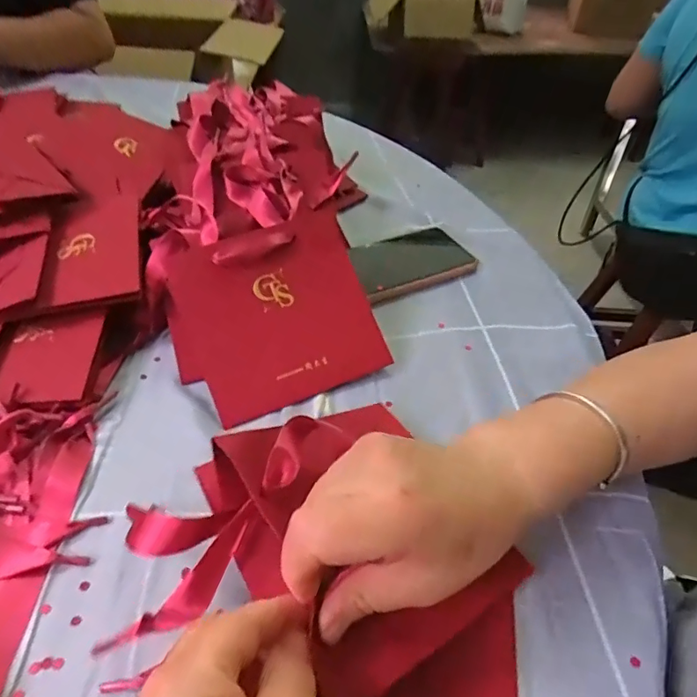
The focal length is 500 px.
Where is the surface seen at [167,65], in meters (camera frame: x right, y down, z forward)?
(-0.501, -0.784, 1.375)

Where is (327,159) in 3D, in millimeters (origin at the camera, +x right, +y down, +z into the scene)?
(-21, -189, 496)

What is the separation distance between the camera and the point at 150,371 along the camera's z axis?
400 millimetres

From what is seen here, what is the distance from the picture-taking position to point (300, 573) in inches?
7.88

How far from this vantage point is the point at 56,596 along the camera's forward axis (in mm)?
276

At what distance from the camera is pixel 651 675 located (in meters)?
0.253

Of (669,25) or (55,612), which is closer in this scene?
(55,612)

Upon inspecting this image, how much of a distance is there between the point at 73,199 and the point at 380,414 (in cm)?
35.4

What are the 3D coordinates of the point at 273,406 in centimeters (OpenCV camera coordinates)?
(-5.6, 4.3, 36.8)

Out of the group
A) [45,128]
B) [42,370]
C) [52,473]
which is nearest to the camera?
[52,473]

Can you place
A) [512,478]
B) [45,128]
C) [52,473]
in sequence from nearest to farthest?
[512,478] → [52,473] → [45,128]

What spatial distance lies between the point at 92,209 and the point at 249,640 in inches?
16.42

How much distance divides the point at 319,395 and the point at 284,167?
0.737ft

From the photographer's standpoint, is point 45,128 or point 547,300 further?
point 45,128

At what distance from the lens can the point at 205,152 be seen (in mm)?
475

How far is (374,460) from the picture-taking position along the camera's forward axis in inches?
8.58

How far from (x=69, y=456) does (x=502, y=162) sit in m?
2.379

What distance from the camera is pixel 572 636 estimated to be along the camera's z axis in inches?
10.51

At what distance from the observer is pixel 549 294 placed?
1.565 ft

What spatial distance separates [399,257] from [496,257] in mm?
108

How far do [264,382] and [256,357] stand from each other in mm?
20

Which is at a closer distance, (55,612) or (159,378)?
(55,612)

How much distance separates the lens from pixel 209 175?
45.4 centimetres
